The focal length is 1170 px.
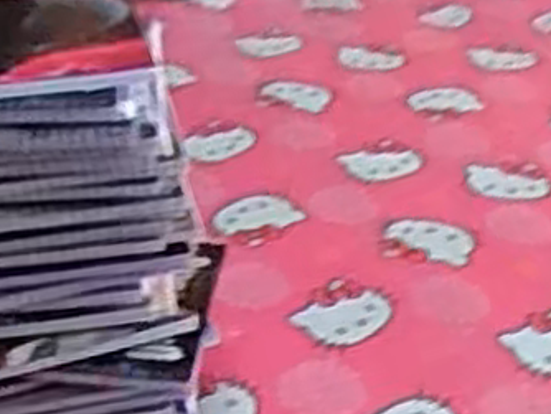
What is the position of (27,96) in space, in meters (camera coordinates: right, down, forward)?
(-0.125, -0.055, 0.610)

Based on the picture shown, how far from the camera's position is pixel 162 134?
25.49 inches

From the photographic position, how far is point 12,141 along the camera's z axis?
60.6 cm

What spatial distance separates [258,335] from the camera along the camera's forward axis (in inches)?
35.41

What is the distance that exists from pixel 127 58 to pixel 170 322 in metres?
0.170

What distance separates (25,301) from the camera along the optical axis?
69.1 cm

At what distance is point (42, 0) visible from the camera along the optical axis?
70.4cm

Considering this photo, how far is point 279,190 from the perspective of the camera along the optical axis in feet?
3.589

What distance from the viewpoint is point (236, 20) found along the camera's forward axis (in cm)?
153.6

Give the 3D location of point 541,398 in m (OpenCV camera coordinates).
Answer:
(0.191, 0.137, 0.823)

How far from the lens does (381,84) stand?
51.62 inches

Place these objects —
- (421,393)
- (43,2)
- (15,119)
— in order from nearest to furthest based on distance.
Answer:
(15,119) < (43,2) < (421,393)

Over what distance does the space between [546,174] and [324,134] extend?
0.748ft

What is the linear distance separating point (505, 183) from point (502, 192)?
12mm

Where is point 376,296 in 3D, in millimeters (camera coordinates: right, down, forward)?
(81, 71, 933)

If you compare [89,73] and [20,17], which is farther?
[20,17]

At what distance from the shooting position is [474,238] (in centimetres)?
101.6

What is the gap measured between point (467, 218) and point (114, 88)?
502mm

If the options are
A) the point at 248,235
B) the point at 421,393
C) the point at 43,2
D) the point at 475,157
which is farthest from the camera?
the point at 475,157

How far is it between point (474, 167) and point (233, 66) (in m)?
0.334

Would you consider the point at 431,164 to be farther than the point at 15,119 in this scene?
Yes
